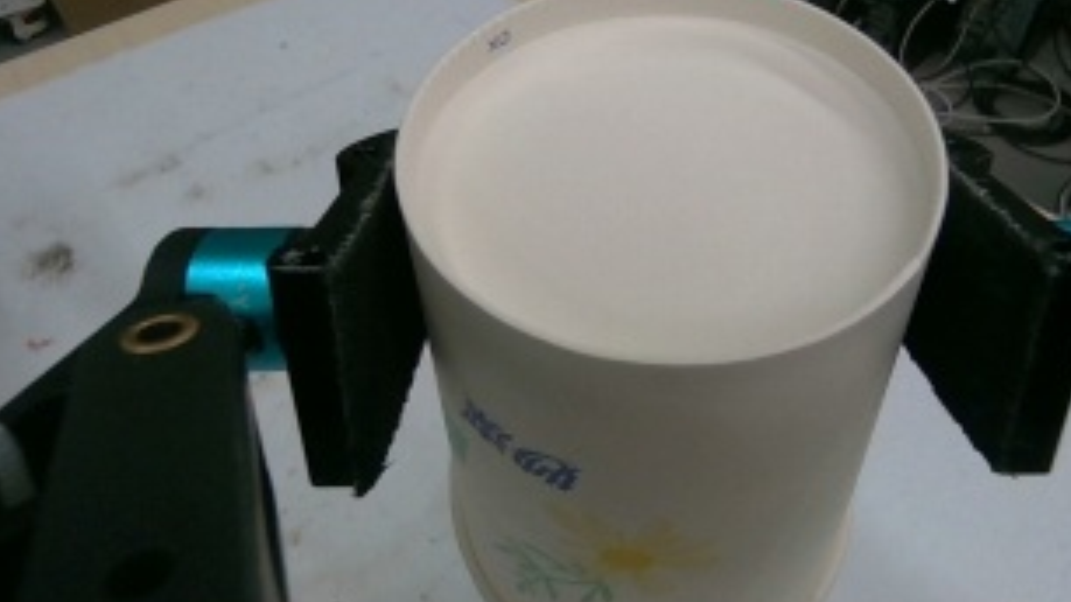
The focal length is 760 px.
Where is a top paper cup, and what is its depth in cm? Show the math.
Location: (659, 309)
Endpoints: (425, 307), (911, 307)
Span in pixels = 911 - 425 = 486 px
True span ~ 5.0 cm
Distance from the camera = focal length * true span / span in pixels = 760 * 5.0 / 486 = 7.8 cm
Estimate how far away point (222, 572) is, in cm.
4.6
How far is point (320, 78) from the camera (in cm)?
49.5
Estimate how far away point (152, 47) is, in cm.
52.6
